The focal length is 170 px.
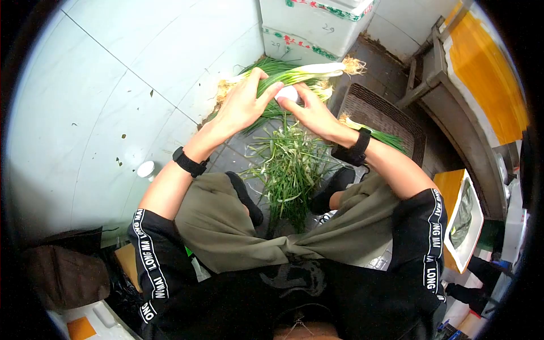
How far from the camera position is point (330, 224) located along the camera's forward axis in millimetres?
415

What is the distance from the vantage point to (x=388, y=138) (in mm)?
805

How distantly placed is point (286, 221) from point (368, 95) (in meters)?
0.798

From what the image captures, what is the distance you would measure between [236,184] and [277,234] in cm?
31.4

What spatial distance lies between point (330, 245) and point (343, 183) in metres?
0.493

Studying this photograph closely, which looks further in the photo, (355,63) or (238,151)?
(238,151)

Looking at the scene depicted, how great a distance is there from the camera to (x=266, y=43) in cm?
79.3

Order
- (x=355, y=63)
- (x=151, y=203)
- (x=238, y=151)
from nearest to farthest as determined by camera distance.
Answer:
(x=151, y=203) < (x=355, y=63) < (x=238, y=151)

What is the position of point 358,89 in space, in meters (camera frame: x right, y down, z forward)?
(0.474, -0.429, 0.770)

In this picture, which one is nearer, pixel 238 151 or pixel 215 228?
pixel 215 228

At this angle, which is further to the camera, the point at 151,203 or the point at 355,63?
the point at 355,63

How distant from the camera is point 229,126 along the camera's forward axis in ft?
0.886

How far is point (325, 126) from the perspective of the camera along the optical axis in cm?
28.6

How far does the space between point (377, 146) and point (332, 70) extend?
0.169 m

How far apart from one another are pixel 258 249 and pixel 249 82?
14.02 inches

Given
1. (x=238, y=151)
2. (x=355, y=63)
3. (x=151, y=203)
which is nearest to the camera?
(x=151, y=203)

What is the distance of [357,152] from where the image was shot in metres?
0.288

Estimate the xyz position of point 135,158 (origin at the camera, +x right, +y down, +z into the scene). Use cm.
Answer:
(-51.1, -4.3, 51.5)

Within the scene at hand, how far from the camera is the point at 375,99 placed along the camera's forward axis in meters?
0.781

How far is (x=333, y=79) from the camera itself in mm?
860

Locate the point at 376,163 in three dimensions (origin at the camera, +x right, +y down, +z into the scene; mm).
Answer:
(190, -12, 268)

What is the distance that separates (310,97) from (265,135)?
560 mm

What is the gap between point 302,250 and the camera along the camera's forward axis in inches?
16.53
